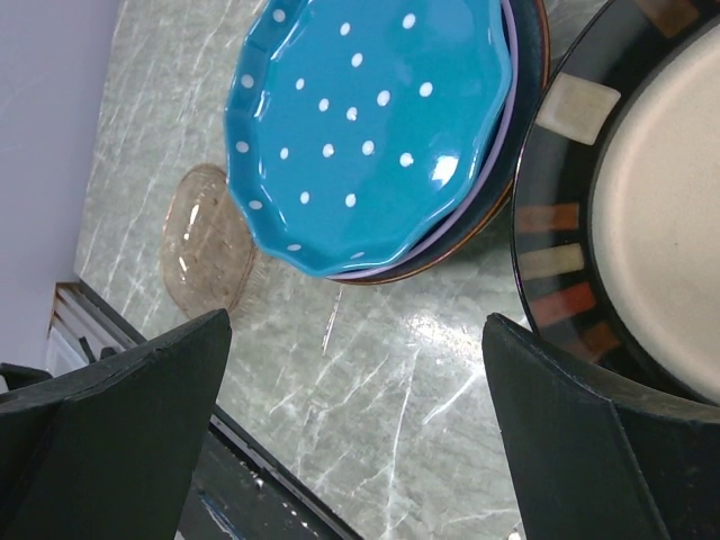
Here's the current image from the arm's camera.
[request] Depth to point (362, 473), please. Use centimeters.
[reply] Approximately 32.0 centimeters
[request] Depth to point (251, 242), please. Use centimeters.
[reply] Approximately 39.9 centimeters
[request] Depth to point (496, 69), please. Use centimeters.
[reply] Approximately 19.6 centimeters
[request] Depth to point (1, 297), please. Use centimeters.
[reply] Approximately 63.2 centimeters
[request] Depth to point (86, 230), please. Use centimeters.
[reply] Approximately 63.5 centimeters
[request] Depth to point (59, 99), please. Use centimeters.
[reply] Approximately 60.0 centimeters
